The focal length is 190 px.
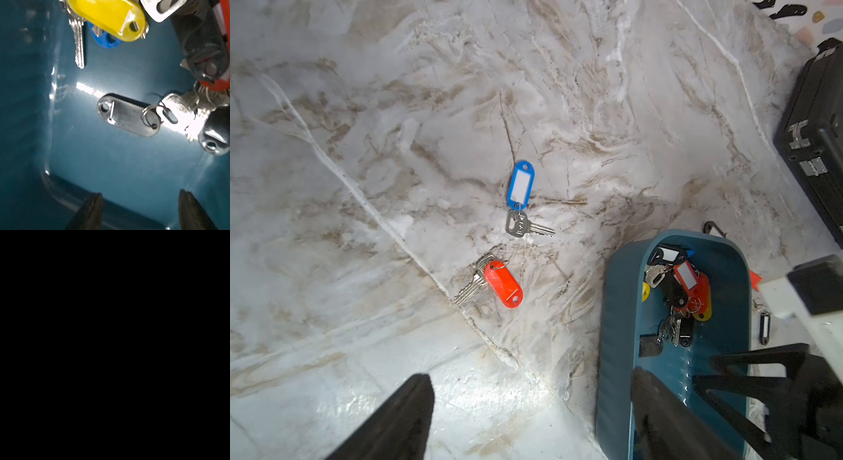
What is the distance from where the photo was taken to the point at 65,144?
175mm

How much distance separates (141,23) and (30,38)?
2.75 inches

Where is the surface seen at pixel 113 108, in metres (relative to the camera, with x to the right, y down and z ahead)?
(0.000, -0.005, 0.140)

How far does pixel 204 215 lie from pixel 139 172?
87 mm

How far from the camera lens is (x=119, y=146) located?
15.8 centimetres

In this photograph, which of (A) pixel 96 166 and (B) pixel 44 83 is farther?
(A) pixel 96 166

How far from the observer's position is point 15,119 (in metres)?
0.142

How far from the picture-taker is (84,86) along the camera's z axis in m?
0.144

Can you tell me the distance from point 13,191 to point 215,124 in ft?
0.529

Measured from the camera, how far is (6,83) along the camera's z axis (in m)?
0.122

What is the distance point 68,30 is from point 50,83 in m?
0.042

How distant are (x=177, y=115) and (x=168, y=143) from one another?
25mm

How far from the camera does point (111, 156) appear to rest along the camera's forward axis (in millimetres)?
164

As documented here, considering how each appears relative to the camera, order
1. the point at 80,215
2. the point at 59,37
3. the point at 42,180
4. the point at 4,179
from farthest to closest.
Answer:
the point at 42,180, the point at 4,179, the point at 59,37, the point at 80,215

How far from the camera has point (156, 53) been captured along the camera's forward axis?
115mm

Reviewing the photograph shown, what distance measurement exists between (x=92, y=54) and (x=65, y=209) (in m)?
0.141

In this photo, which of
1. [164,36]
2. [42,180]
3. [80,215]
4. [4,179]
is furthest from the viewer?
[42,180]

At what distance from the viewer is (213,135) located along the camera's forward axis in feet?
0.395

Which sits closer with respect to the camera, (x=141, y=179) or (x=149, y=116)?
(x=149, y=116)

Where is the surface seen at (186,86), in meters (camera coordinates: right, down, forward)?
(0.047, -0.017, 0.117)

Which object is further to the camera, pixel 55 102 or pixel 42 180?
pixel 42 180

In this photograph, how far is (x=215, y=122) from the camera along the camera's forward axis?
11.5cm

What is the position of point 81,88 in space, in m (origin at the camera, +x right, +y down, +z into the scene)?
(-0.024, -0.019, 0.145)
